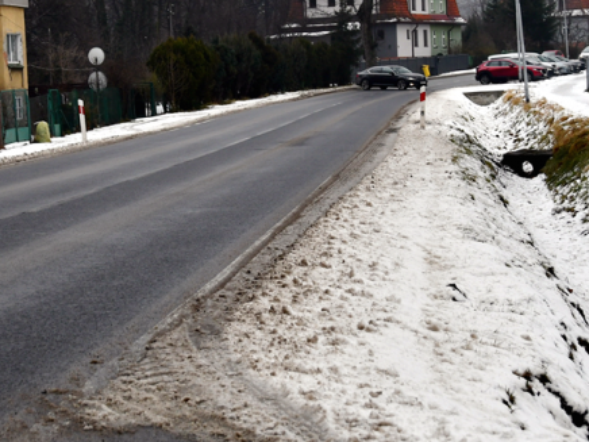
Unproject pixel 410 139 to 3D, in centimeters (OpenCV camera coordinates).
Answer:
(287, -202, 2510)

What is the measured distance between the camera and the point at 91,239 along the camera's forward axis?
11301mm

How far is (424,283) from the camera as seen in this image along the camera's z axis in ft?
30.1

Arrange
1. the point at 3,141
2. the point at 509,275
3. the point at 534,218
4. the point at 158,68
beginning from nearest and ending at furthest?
the point at 509,275 < the point at 534,218 < the point at 3,141 < the point at 158,68

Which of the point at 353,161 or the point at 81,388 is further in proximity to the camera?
the point at 353,161

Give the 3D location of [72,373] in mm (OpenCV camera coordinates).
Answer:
(-1429, 984, 6291)

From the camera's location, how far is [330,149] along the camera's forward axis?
77.3 feet

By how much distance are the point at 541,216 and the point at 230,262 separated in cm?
953

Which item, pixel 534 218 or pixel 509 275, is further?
pixel 534 218

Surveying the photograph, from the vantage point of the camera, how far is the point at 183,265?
9861mm

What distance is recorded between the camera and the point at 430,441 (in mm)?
5251

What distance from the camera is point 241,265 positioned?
9.81m

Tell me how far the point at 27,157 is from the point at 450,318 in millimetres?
18053

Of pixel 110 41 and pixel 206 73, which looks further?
pixel 110 41

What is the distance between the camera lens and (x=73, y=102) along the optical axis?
33800 mm

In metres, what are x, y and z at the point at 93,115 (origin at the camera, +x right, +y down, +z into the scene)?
(-7.36, -3.88, 35.99)

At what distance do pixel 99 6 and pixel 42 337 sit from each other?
6860 centimetres

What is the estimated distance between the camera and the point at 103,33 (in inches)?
2825

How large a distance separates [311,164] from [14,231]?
9.17m

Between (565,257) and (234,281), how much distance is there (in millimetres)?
7347

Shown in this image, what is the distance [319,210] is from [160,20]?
67.4m

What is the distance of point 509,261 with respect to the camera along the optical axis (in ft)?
36.3

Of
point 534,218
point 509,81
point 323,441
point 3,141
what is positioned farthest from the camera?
point 509,81
